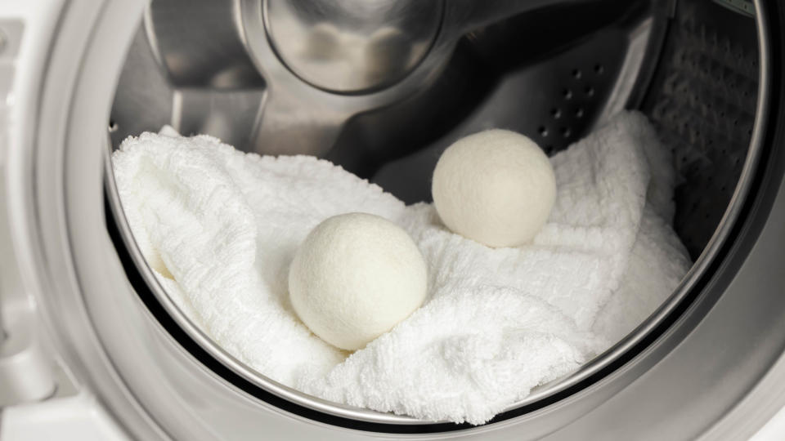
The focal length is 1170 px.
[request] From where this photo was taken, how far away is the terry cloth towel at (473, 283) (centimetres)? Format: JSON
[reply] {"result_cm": 63.5}
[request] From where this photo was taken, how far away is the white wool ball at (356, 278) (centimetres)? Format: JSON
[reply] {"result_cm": 58.2}
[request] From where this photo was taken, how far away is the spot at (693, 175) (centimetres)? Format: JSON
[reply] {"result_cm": 73.4}
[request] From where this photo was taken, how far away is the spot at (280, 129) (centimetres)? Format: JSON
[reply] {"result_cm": 75.2}
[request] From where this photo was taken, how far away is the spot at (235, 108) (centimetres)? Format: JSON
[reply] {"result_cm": 73.5}
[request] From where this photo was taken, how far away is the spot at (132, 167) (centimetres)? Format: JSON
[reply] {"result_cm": 62.2}
